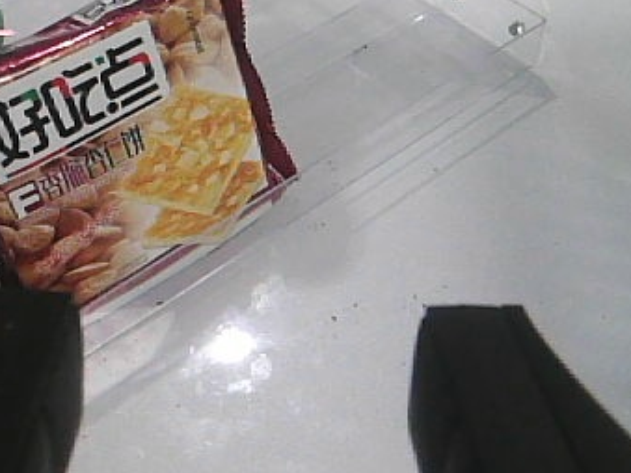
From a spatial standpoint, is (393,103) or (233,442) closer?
(233,442)

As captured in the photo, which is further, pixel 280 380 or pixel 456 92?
pixel 456 92

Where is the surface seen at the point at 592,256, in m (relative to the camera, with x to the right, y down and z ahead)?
(0.127, 0.008, 0.434)

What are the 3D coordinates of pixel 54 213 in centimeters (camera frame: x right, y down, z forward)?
(-10.1, -0.9, 34.9)

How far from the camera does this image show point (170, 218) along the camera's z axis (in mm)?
388

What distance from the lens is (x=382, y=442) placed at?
37.6cm

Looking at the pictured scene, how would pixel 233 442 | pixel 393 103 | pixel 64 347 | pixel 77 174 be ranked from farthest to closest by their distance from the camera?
1. pixel 393 103
2. pixel 233 442
3. pixel 77 174
4. pixel 64 347

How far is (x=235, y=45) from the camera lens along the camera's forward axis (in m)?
0.379

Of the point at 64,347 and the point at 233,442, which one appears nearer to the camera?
the point at 64,347

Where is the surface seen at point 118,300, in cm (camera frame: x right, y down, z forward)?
(-8.4, 2.7, 38.9)

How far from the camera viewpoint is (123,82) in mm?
345

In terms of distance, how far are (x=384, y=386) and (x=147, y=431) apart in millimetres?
99

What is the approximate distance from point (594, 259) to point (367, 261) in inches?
4.08

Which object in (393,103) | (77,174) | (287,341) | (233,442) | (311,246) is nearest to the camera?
(77,174)

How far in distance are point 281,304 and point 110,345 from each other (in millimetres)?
77

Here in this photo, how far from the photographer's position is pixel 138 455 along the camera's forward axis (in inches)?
14.55

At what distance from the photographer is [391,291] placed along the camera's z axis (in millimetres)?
420

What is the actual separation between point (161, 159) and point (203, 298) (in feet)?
0.247

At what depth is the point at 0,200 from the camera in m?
0.334

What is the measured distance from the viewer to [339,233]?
1.441 ft

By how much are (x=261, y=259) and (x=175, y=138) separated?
0.083 meters

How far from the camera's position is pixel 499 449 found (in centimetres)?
8.7
